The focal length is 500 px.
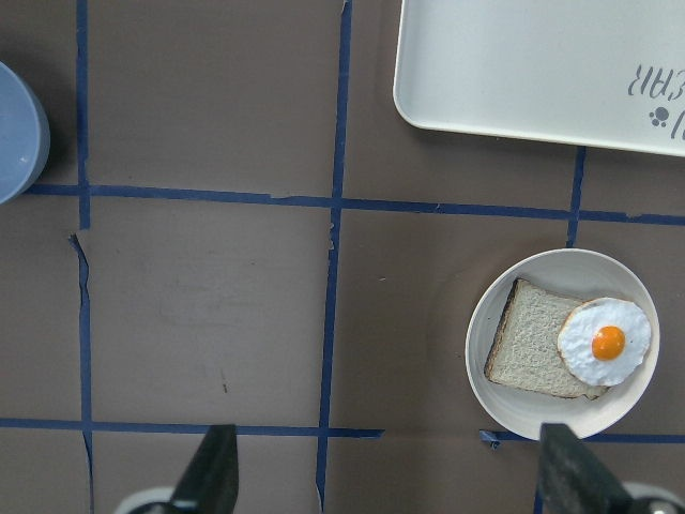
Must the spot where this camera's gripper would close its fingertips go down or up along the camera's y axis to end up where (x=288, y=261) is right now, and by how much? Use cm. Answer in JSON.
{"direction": "up", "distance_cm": 5.5}

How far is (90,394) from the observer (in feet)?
1.630

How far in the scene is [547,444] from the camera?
0.140 metres

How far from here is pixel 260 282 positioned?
491mm

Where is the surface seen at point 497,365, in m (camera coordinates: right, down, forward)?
(0.151, 0.106, 0.495)

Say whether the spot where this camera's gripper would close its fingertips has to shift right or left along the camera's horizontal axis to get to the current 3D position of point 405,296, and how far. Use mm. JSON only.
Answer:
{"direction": "right", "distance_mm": 48}

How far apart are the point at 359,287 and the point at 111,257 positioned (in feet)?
0.793

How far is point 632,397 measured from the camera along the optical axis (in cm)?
50.2

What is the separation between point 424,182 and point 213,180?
20.4 centimetres

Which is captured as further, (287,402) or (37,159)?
(287,402)

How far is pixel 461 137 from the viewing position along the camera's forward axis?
48.3 centimetres

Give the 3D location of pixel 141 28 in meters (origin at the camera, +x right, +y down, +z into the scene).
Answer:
(-0.186, -0.210, 0.452)

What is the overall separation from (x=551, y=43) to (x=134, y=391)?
20.97 inches

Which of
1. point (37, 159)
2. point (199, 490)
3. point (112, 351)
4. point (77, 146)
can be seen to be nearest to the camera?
point (199, 490)

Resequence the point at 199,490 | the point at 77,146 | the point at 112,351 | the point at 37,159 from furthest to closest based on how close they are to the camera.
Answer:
the point at 112,351 → the point at 77,146 → the point at 37,159 → the point at 199,490

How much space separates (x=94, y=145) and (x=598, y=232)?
1.639ft

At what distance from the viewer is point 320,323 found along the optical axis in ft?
1.644

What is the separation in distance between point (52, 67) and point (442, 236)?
1.301ft

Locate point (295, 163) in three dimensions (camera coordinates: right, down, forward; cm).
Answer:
(-4.8, -9.2, 47.7)

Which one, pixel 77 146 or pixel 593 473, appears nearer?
pixel 593 473

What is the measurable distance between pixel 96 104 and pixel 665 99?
1.793 feet

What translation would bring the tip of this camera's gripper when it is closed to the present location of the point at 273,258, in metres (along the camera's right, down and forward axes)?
(-0.083, -0.058, 0.328)

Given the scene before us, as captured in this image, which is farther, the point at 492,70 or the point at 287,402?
the point at 287,402

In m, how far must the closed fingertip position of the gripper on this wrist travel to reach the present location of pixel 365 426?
0.378

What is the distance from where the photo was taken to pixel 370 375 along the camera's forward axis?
0.511 metres

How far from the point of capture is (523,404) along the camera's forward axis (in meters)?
0.514

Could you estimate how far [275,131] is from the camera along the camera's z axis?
472 mm
